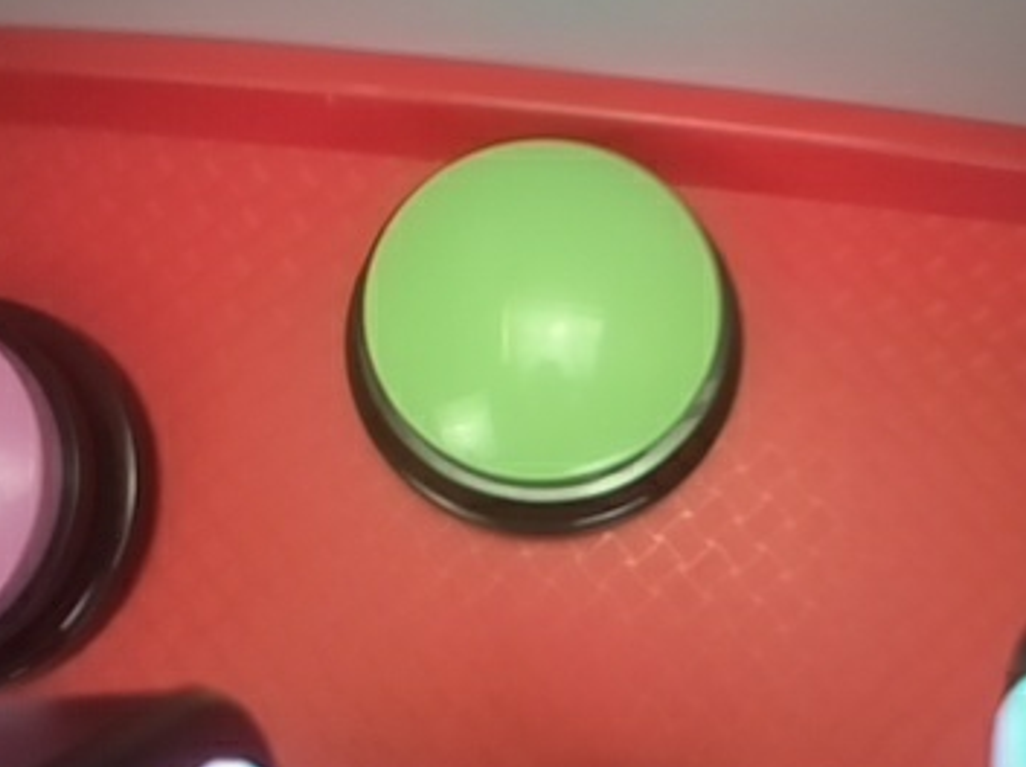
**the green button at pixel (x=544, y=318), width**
7.5 cm

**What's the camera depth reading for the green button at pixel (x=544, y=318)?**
19.8 cm

